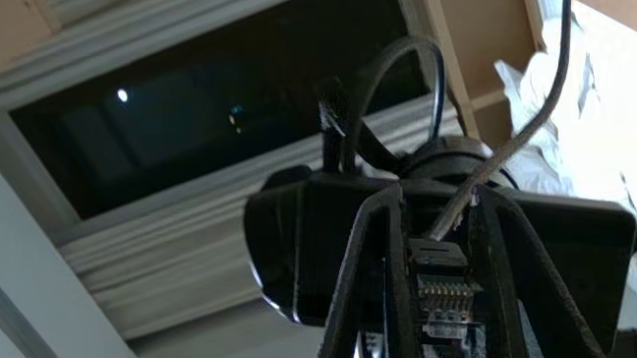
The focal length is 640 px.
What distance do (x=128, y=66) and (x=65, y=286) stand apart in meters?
0.95

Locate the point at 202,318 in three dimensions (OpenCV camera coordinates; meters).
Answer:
(-0.551, 0.672, 3.092)

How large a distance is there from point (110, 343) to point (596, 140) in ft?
7.32

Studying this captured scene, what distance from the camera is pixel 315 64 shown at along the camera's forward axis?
2.68 m

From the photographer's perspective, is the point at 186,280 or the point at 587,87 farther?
the point at 186,280

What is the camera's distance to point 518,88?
8.395 ft

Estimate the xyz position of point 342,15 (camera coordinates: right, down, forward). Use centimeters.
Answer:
(10.0, -64.4, 259.1)

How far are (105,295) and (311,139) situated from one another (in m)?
1.20

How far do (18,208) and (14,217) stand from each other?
0.06 meters

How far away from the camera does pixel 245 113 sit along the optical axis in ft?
9.11

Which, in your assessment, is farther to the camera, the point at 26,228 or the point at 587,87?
the point at 26,228

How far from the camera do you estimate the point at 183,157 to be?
2.87m

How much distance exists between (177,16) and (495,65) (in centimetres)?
126.3

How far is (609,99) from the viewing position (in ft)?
6.99

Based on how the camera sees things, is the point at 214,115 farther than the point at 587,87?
Yes

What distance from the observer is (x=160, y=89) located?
2.72m

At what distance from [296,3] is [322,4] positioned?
103mm

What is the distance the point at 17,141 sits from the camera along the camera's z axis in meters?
2.74

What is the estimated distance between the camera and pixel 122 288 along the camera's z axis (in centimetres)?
299.3

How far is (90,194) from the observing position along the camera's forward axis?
2946 millimetres

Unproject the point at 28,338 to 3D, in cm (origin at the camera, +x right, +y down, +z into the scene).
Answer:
(-106.4, 59.3, 241.9)
